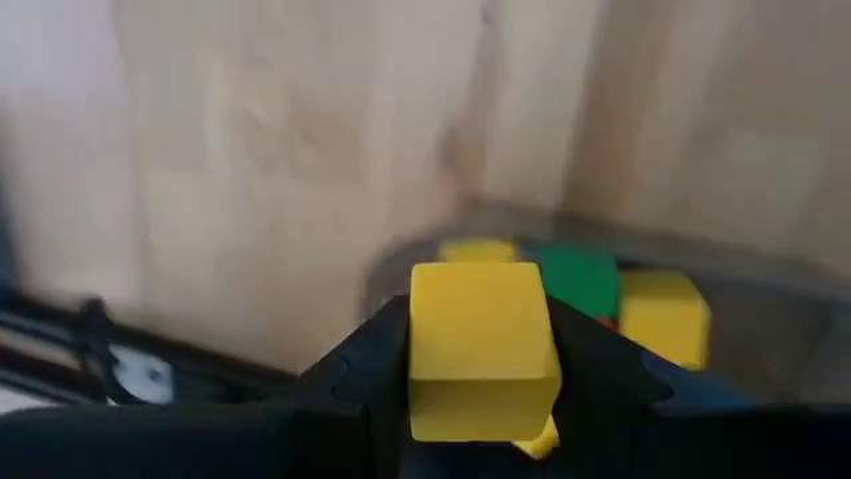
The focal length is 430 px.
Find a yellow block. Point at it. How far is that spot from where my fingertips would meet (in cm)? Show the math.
Where the fingertips would meet: at (468, 319), depth ≈ 11.0 cm
Yellow block: at (483, 366), depth ≈ 8.1 cm
Ahead = object depth − fingertip depth = 8.1 − 11.0 = -2.9 cm
Right of the fingertips ≈ 0.0 cm
Down from the fingertips ≈ 0.4 cm
Straight-line distance = √(ahead² + right² + down²) = √((-2.9)² + 0.0² + 0.4²) = 2.9 cm
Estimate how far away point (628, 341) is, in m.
0.08
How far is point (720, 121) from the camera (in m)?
0.17
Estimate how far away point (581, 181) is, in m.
0.19
